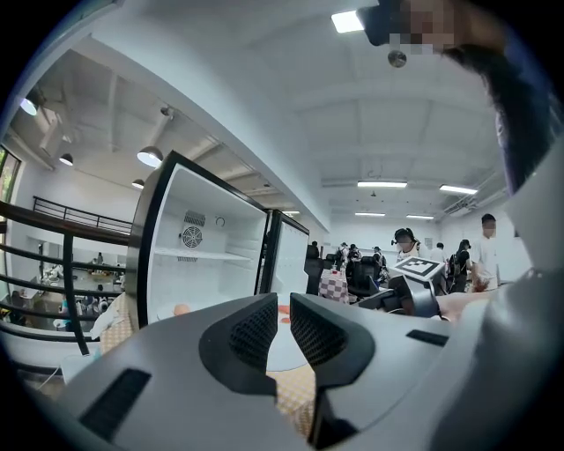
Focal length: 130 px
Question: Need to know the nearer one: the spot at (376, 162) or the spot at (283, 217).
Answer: the spot at (283, 217)

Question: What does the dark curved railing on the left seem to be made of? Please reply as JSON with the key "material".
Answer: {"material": "metal"}

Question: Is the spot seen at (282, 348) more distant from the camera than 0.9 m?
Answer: no

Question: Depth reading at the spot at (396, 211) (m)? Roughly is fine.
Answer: 4.7 m

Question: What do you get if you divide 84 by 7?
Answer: 12

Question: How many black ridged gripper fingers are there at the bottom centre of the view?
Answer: Two

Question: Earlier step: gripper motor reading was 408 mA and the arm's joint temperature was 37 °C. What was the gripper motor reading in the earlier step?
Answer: 408 mA

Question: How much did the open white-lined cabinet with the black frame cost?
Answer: The photo can't tell me that.

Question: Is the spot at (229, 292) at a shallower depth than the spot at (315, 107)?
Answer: yes

